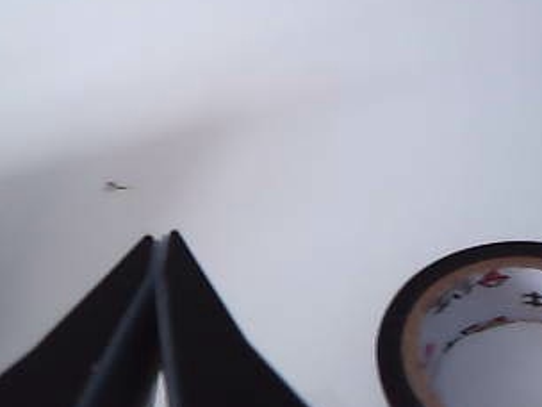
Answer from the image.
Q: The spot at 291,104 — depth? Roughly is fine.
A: 30 cm.
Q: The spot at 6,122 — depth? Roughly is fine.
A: 34 cm.
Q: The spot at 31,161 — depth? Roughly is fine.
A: 31 cm.
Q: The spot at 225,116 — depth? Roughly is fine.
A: 31 cm.
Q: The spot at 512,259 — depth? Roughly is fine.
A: 20 cm.
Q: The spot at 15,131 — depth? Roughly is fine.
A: 33 cm.
